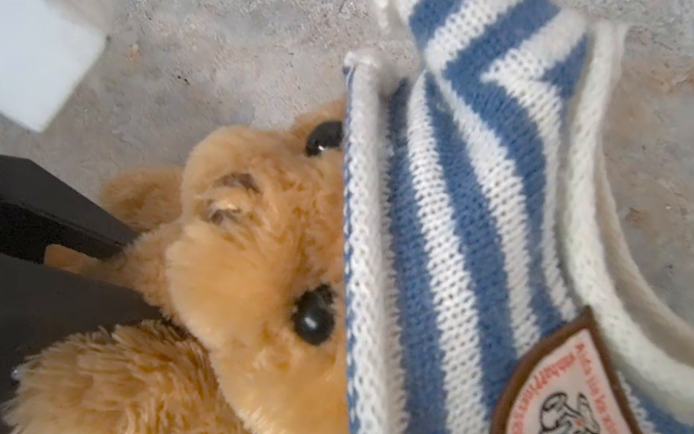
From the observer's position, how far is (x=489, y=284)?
10.2cm

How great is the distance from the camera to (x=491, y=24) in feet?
0.369

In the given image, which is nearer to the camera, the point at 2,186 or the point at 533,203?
the point at 533,203

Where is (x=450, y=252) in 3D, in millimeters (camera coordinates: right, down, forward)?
(21, 7, 104)

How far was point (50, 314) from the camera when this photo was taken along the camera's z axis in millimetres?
143

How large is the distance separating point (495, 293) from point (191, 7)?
25.5cm

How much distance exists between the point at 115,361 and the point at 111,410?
0.49 inches

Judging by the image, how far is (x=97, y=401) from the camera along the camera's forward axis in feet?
0.470

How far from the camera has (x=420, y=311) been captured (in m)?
0.100

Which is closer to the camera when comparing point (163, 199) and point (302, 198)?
point (302, 198)

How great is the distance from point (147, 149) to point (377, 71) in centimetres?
19.6

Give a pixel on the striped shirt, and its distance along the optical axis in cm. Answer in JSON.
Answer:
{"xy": [491, 249], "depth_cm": 10.4}

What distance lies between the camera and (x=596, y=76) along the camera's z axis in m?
0.117

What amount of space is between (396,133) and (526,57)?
33mm

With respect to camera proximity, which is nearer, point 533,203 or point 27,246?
point 533,203

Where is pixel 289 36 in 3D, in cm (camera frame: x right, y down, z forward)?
(-3.0, -8.7, 27.0)

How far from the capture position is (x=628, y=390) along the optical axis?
0.342ft

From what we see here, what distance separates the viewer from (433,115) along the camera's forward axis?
118 mm
